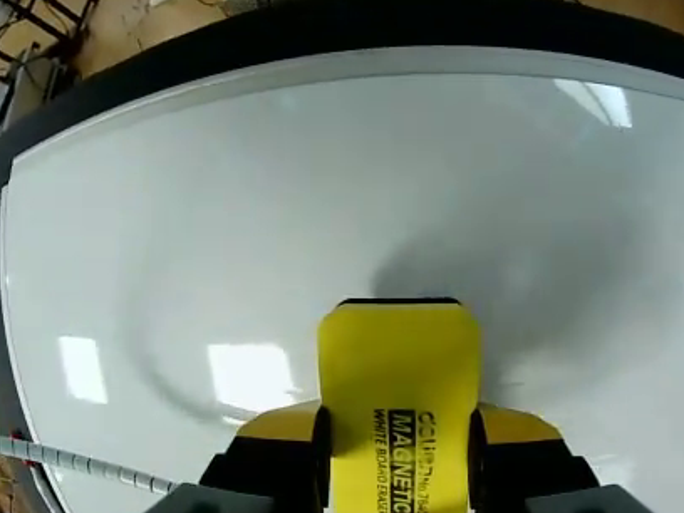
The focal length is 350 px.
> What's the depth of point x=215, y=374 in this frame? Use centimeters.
16.5 cm
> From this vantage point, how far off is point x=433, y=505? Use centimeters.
8.8 cm
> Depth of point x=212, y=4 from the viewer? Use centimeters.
103.8 cm
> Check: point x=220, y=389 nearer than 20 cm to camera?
yes
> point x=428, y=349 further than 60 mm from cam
yes
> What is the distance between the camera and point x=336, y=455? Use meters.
0.094 m
